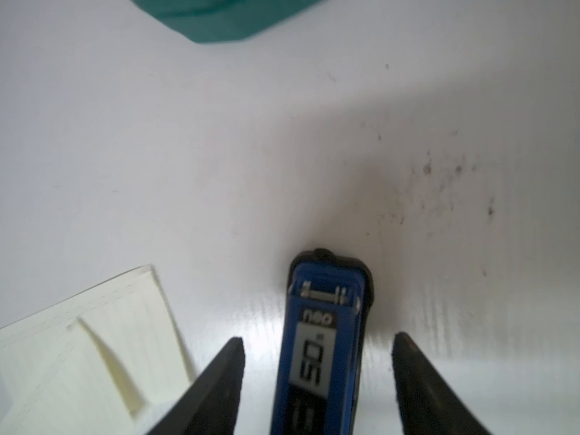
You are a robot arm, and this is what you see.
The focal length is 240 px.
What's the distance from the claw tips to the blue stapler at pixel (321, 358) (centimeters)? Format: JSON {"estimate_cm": 0.5}
